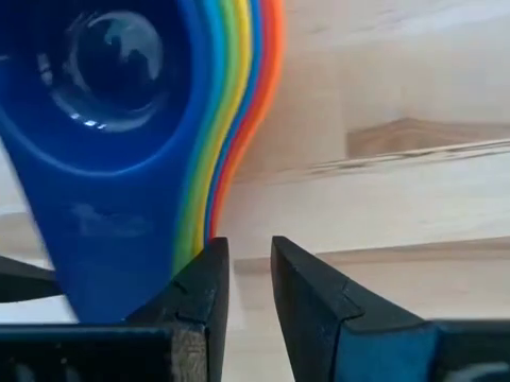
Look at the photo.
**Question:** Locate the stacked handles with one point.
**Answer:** (190, 246)

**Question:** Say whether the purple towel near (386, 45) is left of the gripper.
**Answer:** There isn't a purple towel in this view.

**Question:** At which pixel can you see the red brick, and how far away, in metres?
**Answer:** I can't spot any red brick.

